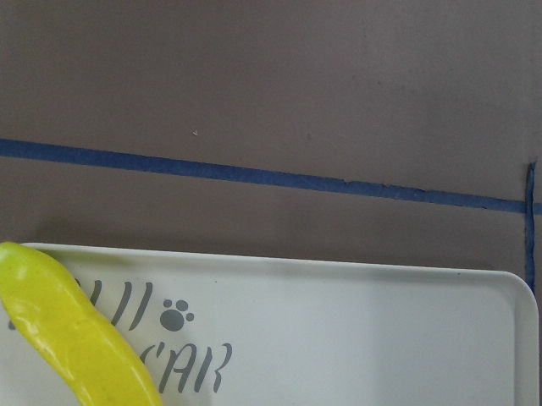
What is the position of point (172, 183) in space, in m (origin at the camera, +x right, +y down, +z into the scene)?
(-0.062, -0.014, 0.246)

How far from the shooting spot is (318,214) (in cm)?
27.0

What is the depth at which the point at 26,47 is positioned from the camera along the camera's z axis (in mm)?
230

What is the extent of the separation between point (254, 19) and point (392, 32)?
0.108 meters

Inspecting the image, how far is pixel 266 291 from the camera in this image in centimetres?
25.3

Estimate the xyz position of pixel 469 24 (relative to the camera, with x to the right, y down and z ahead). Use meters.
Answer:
(0.162, -0.148, 0.321)

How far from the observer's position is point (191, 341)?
0.238 metres

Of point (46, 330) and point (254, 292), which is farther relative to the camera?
point (254, 292)

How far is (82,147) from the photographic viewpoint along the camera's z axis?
0.768 ft

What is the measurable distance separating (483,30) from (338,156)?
17.6cm

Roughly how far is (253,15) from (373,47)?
0.304ft

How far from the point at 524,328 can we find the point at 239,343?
0.223 m

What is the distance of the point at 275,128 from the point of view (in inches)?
10.54

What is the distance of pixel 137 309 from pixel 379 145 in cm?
19.8

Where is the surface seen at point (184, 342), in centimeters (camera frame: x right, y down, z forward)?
(-5.2, 8.2, 23.7)

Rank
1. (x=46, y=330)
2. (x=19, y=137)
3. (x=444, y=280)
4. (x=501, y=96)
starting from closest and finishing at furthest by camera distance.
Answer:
(x=46, y=330) < (x=19, y=137) < (x=444, y=280) < (x=501, y=96)

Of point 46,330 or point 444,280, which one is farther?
point 444,280

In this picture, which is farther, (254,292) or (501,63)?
(501,63)

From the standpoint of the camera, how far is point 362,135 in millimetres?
285

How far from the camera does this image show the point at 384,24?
299 mm

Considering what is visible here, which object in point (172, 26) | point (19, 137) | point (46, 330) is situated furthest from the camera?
point (172, 26)

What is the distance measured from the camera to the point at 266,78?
0.269 meters

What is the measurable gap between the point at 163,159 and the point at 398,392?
0.732 ft
